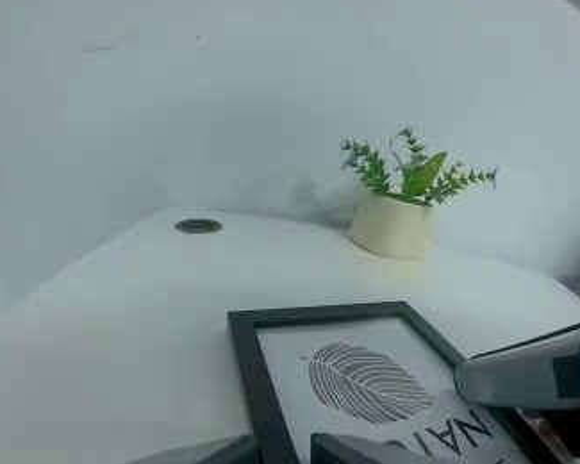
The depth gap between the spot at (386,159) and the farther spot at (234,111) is six centimetres.
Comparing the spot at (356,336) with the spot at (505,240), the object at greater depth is the spot at (505,240).
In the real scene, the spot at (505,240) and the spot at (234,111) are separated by fifty-four centimetres, point to point.
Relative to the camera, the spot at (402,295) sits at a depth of twenty-six centimetres.
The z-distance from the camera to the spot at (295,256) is thirty-two centimetres.
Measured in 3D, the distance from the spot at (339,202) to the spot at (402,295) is twenty-three centimetres.
